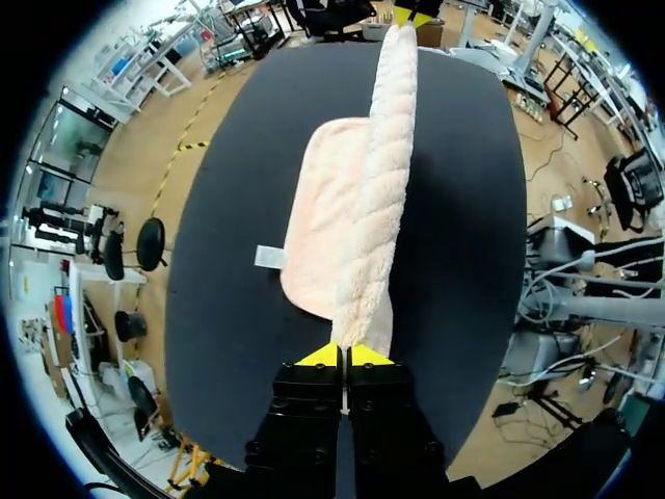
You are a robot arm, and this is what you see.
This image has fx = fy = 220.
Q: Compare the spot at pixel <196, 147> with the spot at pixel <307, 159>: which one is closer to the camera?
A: the spot at pixel <307, 159>
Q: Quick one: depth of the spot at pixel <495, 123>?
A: ~12.3 inches
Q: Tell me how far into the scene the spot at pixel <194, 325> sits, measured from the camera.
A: ~13.7 inches
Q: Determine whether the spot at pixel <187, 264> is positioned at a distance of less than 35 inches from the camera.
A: yes
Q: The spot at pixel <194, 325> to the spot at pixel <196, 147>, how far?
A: ~63.4 inches
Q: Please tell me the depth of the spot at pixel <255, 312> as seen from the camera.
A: ~13.2 inches
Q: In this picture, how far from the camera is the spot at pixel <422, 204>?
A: ~12.6 inches
